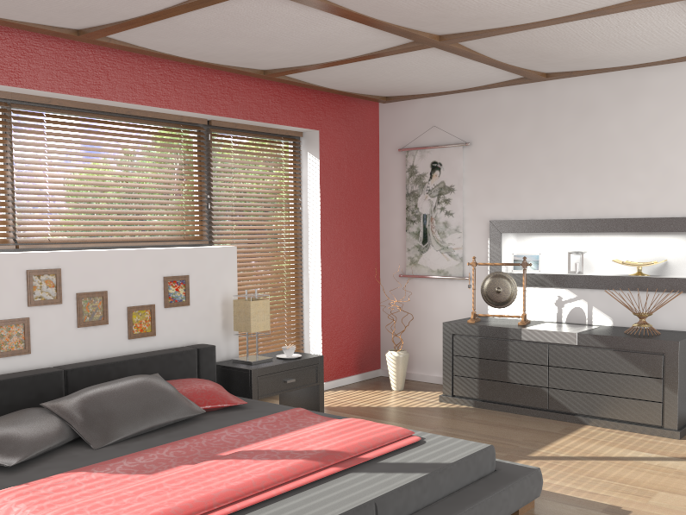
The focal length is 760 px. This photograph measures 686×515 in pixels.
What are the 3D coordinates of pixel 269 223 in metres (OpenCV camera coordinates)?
(-0.57, -0.26, 5.97)

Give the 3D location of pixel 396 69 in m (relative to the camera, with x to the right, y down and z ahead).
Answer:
(0.34, -1.22, 5.01)

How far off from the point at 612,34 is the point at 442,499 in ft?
8.62

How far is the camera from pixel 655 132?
5.26 metres

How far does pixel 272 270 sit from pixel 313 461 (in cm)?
304

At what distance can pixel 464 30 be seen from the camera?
4188 millimetres

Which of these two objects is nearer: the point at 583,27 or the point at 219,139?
the point at 583,27

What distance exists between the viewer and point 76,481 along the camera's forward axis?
295 cm

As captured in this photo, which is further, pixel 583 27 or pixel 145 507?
pixel 583 27

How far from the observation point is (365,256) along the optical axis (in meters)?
6.64

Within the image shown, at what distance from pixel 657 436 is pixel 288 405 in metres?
2.51

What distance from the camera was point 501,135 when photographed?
601 centimetres

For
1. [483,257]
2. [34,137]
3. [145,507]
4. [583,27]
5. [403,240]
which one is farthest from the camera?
[403,240]

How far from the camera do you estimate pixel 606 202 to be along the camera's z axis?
549 centimetres

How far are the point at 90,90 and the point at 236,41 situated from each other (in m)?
1.02

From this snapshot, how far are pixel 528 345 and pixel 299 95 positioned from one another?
256cm

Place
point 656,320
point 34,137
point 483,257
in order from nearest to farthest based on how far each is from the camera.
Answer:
1. point 34,137
2. point 656,320
3. point 483,257

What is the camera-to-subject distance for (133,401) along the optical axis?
378cm

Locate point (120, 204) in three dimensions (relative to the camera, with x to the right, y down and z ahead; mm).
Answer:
(-1437, -338, 4953)

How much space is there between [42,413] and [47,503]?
98 centimetres

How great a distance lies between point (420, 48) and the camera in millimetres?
4527

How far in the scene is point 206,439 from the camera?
11.5ft

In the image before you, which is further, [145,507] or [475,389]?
[475,389]
